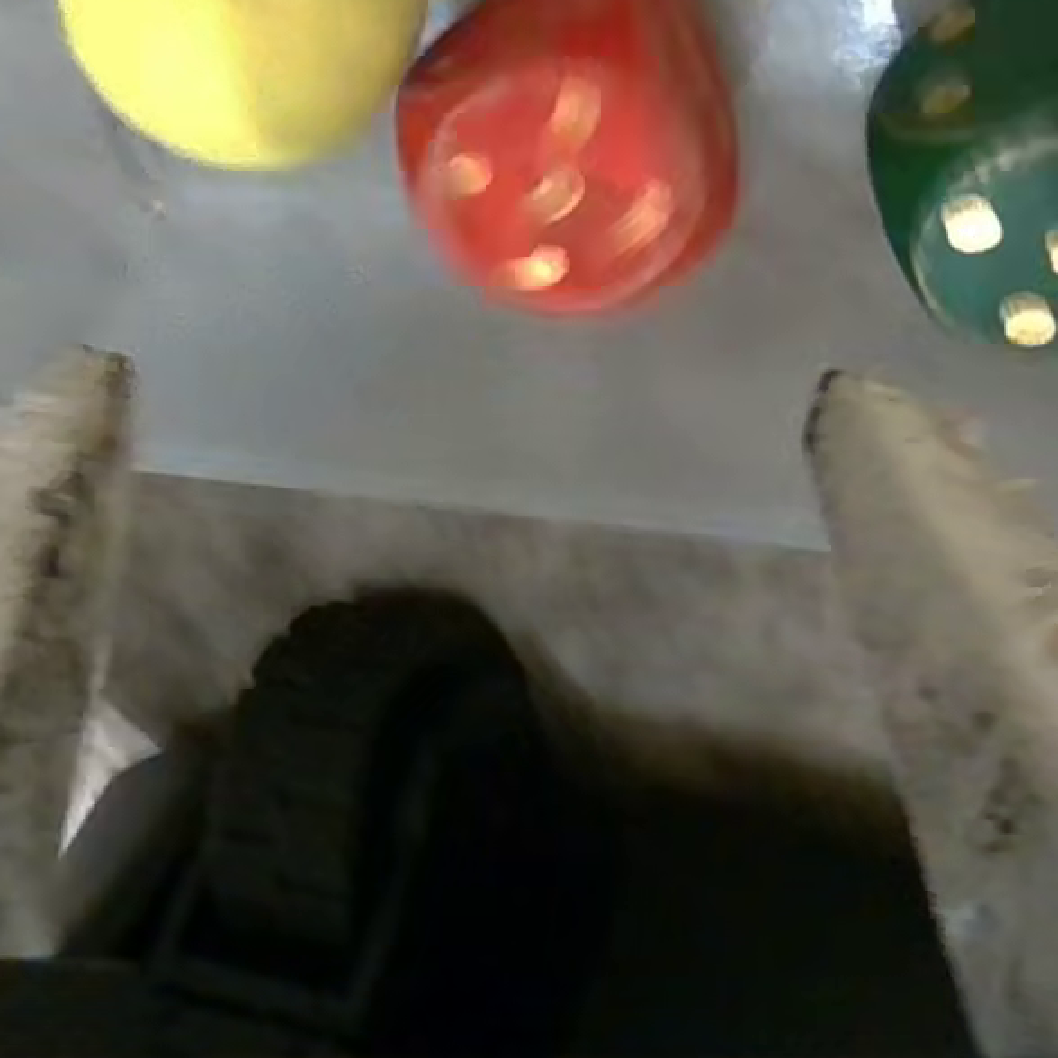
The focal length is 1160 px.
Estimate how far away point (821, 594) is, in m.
0.331
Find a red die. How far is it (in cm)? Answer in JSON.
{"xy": [564, 132], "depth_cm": 18.5}
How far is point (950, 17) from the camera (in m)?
0.191
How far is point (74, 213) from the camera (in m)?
0.320
